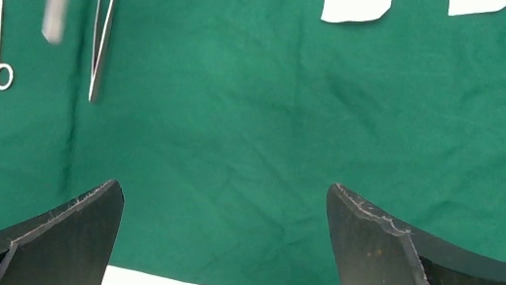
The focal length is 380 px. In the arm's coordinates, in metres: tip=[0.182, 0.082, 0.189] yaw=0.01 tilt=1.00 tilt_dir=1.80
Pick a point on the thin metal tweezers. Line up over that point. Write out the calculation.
Thin metal tweezers: pixel (100, 35)
Where the gripper would land: (299, 185)
Error right in the picture ≈ -0.201 m
Error up in the picture ≈ 0.148 m
Picture right, in the arm's axes = (cos(yaw), sin(yaw)) = (cos(0.01), sin(0.01)) = (1.000, 0.010)
Picture up, in the arm's axes = (-sin(yaw), cos(yaw)) = (-0.010, 1.000)
Move = error right × picture right + error up × picture up = -0.201 × (1.000, 0.010) + 0.148 × (-0.010, 1.000) = (-0.202, 0.146) m
Target = tip + move = (0.182, 0.082) + (-0.202, 0.146) = (-0.020, 0.228) m
Length of the move = √((-0.202)² + 0.146²) = 0.249 m
Already lined up (within 0.02 m)? 0.249 ≥ 0.02, so no
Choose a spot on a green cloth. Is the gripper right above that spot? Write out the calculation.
Green cloth: pixel (242, 103)
Where the gripper would land: (299, 185)
Error right in the picture ≈ -0.050 m
Error up in the picture ≈ 0.071 m
Picture right, in the arm's axes = (cos(yaw), sin(yaw)) = (cos(0.01), sin(0.01)) = (1.000, 0.010)
Picture up, in the arm's axes = (-sin(yaw), cos(yaw)) = (-0.010, 1.000)
Move = error right × picture right + error up × picture up = -0.050 × (1.000, 0.010) + 0.071 × (-0.010, 1.000) = (-0.051, 0.070) m
Target = tip + move = (0.182, 0.082) + (-0.051, 0.070) = (0.131, 0.152) m
Length of the move = √((-0.051)² + 0.070²) = 0.087 m
Lined up (within 0.02 m)? 0.087 ≥ 0.02, so no
